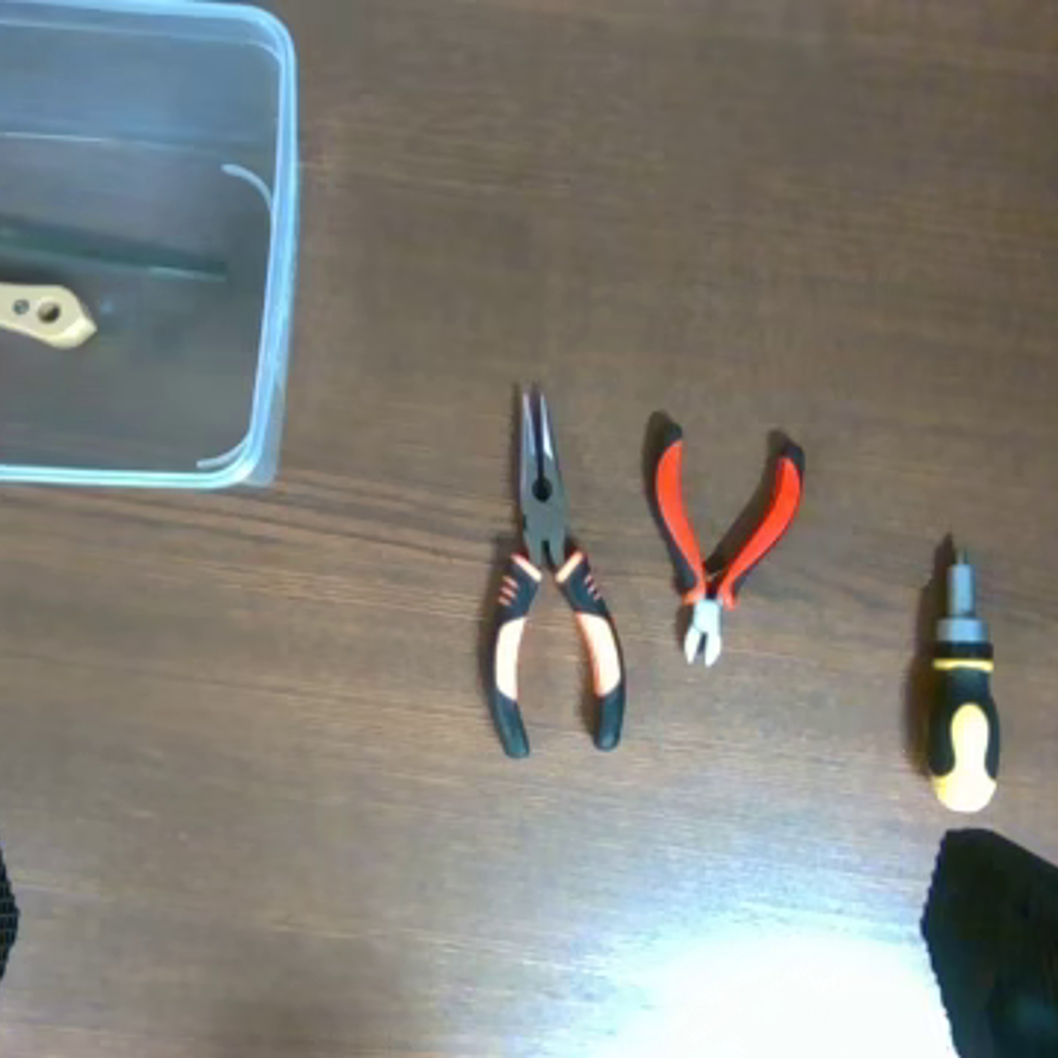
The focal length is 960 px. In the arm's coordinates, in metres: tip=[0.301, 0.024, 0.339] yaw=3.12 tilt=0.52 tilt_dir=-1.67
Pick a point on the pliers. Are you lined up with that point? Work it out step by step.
Pliers: pixel (551, 553)
Spot straight below the gripper: (436, 671)
Gap right in the picture ≈ 0.052 m
Gap up in the picture ≈ 0.054 m
Picture right, in the arm's axes = (cos(yaw), sin(yaw)) = (cos(3.12), sin(3.12)) = (-1.000, 0.022)
Picture up, in the arm's axes = (-sin(yaw), cos(yaw)) = (-0.022, -1.000)
Move = gap right * picture right + gap up * picture up = 0.052 * (-1.000, 0.022) + 0.054 * (-0.022, -1.000) = (-0.053, -0.053) m
Goal = tip + move = (0.301, 0.024) + (-0.053, -0.053) = (0.248, -0.029) m
Length of the move = sqrt((-0.053)^2 + (-0.053)^2) = 0.075 m
Lined up (within 0.02 m)? 0.075 >= 0.02, so no
